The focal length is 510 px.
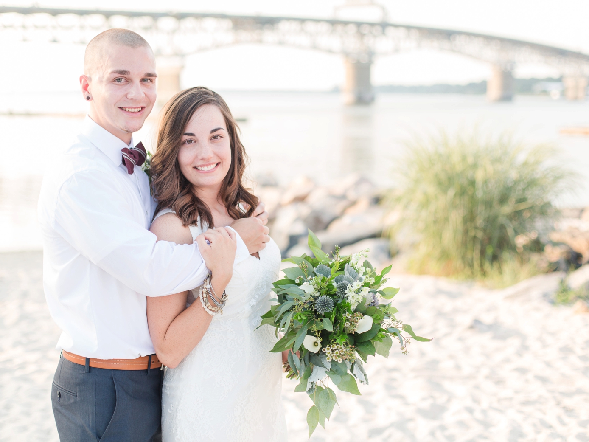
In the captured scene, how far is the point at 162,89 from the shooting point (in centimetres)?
5185

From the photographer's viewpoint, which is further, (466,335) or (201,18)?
(201,18)

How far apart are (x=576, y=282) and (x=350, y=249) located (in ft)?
9.72

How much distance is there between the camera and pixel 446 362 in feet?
13.8

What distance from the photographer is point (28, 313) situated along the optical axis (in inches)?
216

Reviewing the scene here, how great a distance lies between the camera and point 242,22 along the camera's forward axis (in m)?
72.8

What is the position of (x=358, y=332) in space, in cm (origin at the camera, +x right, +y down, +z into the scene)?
(24, 41, 191)

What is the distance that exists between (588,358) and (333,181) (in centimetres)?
1202

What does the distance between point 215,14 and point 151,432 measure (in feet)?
242

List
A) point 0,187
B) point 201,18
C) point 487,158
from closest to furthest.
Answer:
point 487,158 → point 0,187 → point 201,18

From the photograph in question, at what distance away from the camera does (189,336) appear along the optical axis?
6.13 ft

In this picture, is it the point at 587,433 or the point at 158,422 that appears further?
the point at 587,433

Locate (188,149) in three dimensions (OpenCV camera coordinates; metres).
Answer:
(-0.43, -0.29, 2.04)

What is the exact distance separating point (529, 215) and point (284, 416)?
503cm

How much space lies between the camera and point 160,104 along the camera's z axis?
5465 centimetres

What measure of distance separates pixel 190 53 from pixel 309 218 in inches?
2427

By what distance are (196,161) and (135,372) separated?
2.73 ft

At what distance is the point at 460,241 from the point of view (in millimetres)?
6162

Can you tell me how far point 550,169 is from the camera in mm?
6447

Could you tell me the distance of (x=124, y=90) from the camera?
1.92 metres

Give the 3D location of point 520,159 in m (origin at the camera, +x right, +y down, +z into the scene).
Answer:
(3.09, -0.84, 7.02)

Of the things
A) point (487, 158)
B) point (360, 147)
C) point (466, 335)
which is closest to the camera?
point (466, 335)

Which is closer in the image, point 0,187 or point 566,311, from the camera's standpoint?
point 566,311
